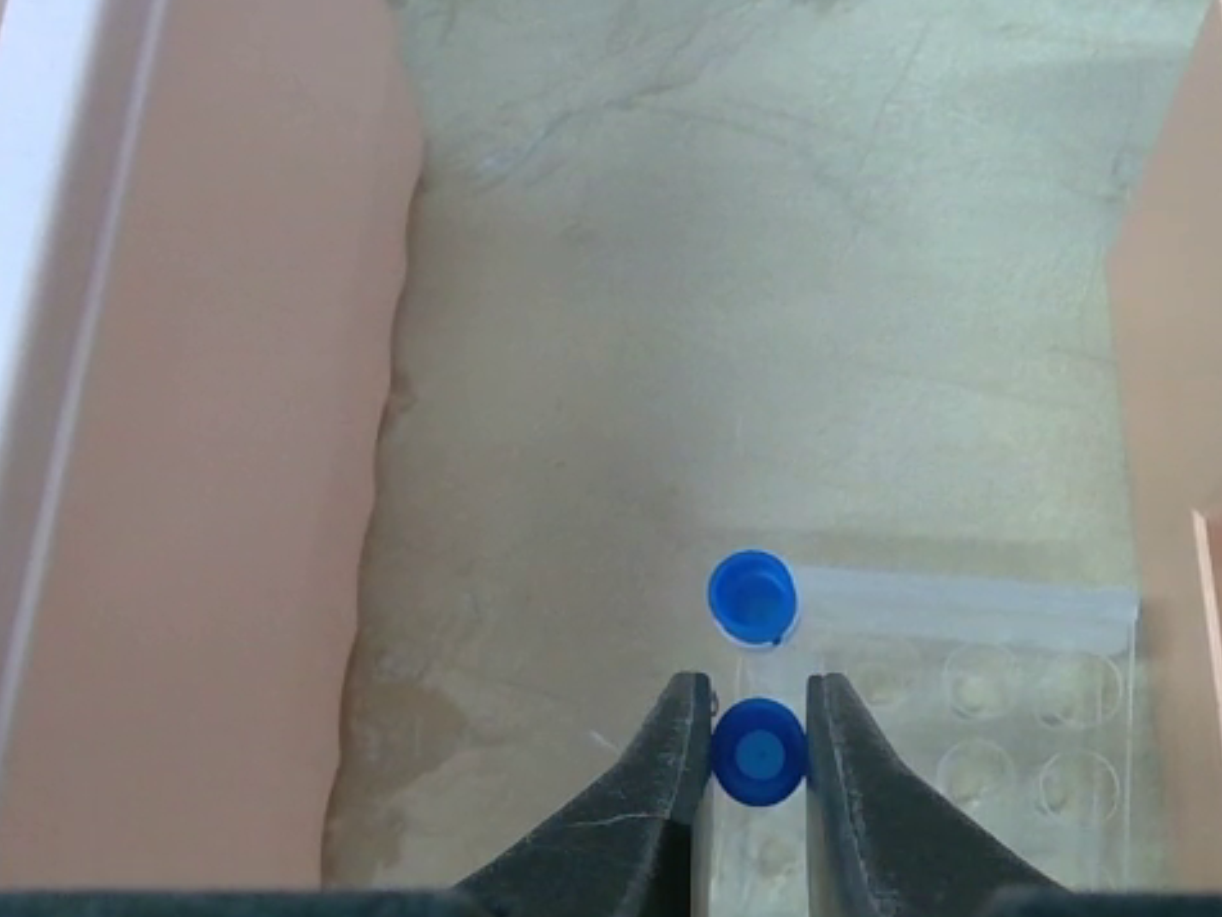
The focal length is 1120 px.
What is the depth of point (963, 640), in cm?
24.8
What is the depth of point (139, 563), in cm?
14.3
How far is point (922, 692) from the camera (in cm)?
24.5
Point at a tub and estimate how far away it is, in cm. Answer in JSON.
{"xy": [44, 160], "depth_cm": 12.0}
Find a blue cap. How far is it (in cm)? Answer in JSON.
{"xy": [756, 751], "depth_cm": 13.4}
